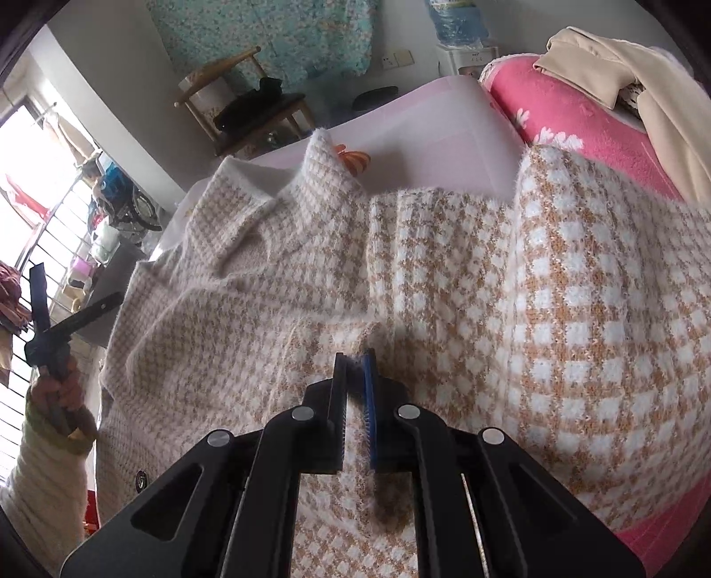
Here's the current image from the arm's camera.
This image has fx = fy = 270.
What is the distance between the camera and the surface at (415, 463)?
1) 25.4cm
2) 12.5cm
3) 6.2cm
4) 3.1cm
3
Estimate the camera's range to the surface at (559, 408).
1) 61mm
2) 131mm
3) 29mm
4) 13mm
1
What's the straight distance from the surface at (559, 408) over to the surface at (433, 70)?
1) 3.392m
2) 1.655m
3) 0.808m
2
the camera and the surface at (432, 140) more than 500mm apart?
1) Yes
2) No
2
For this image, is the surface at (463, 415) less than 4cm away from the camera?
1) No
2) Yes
1
